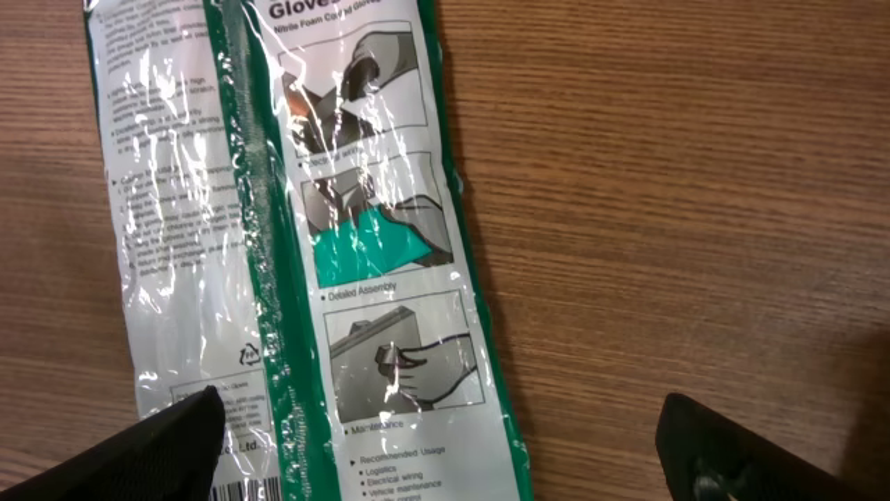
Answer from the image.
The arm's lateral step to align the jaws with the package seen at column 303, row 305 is 4.8 centimeters to the left.
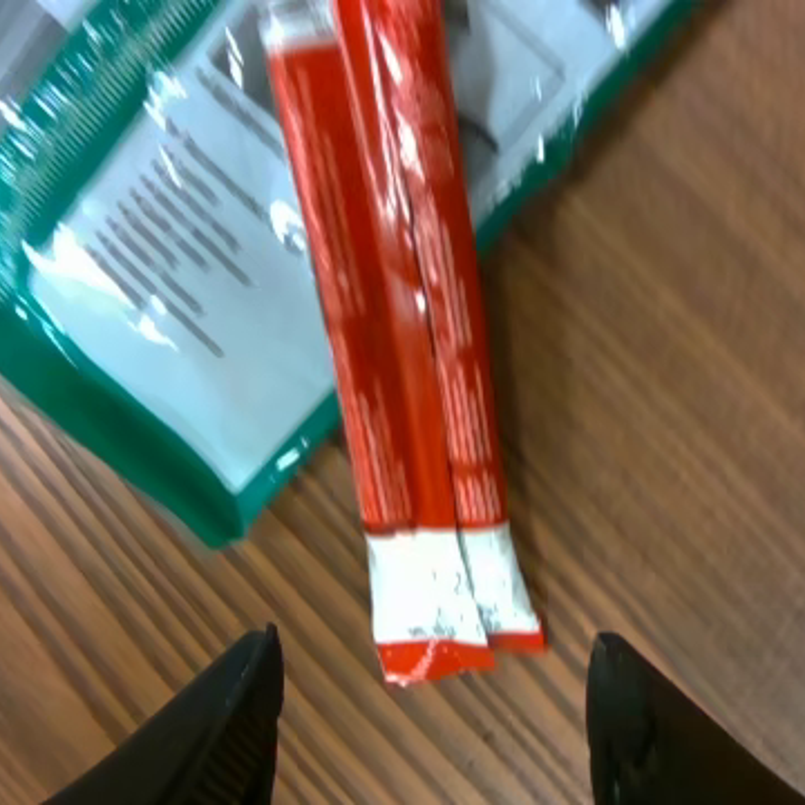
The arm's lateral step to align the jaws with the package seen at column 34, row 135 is 7.7 centimeters to the left.
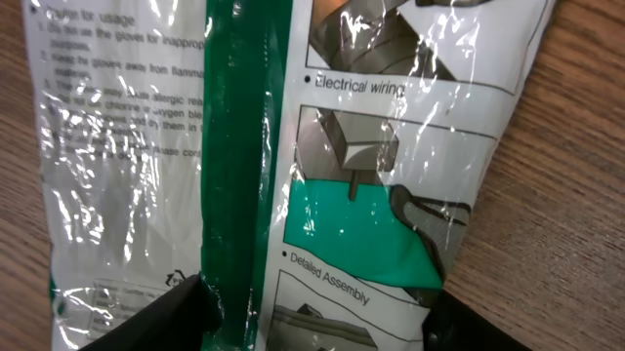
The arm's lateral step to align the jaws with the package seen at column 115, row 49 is 5.7 centimeters to the left.
